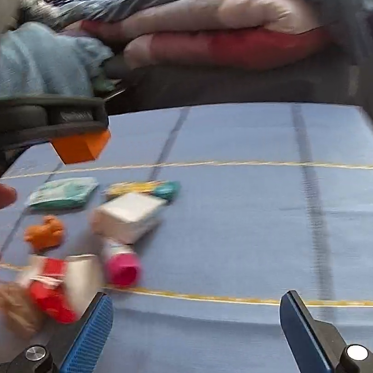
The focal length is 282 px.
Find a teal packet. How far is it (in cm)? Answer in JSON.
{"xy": [63, 193], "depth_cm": 29.6}
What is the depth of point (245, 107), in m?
0.38
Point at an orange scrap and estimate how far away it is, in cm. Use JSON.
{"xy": [45, 233], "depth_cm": 25.1}
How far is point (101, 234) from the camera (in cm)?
22.6
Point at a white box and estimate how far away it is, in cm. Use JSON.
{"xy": [130, 216], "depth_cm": 21.7}
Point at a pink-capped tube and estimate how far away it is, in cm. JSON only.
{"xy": [121, 264], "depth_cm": 20.1}
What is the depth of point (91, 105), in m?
0.14
